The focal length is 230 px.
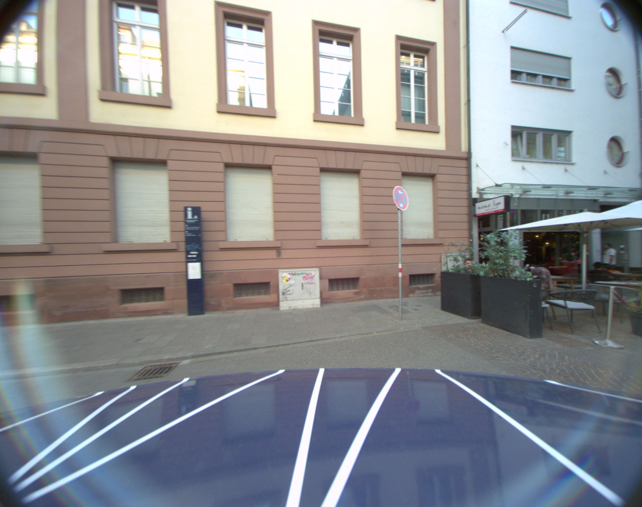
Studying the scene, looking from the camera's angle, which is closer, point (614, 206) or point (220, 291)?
point (220, 291)

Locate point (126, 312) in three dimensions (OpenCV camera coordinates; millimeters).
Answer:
(-4919, 1416, 5659)

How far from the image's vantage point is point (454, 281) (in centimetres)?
526

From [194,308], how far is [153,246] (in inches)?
80.1

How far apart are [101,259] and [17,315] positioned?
2.27m

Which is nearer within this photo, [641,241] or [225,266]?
[225,266]

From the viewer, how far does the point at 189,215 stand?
569 centimetres

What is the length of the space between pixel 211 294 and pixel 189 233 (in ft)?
5.50

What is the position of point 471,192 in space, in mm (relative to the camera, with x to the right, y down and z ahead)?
(4989, -2120, 7524)

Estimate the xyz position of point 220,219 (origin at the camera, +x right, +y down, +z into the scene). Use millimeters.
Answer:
(-2759, -986, 6127)

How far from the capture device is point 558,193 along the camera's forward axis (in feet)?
28.0

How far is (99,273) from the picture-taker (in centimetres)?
556

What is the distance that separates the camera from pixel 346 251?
686 cm

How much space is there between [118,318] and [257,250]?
3748mm

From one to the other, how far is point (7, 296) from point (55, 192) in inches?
101

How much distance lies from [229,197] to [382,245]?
4.73 metres

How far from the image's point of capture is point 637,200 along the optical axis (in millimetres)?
9392

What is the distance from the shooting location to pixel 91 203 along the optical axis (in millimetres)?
5493

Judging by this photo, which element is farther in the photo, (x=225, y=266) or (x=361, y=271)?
(x=361, y=271)

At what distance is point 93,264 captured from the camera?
5.52m

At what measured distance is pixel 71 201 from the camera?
5.41 metres
